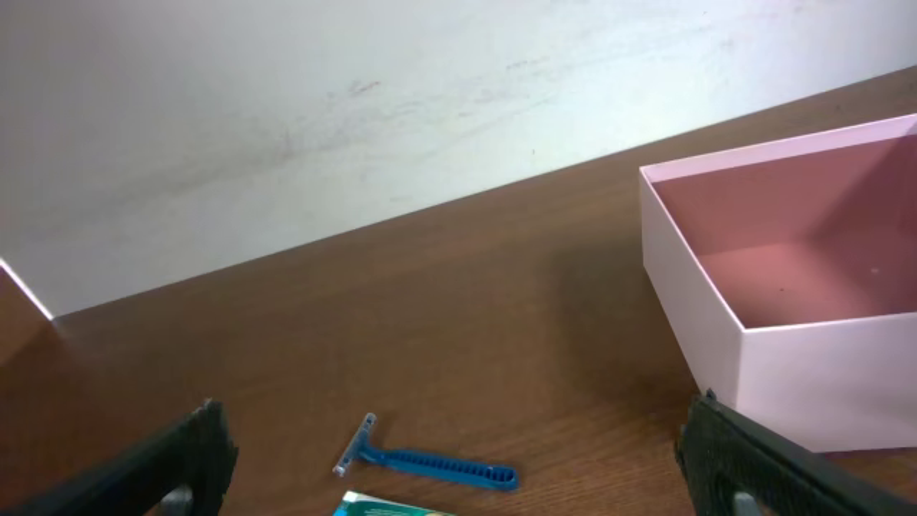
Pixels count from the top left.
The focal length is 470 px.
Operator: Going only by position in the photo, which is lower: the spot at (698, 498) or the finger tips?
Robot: the spot at (698, 498)
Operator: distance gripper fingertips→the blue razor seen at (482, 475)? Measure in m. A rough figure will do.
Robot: 0.20
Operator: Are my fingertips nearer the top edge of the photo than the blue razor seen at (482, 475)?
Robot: yes
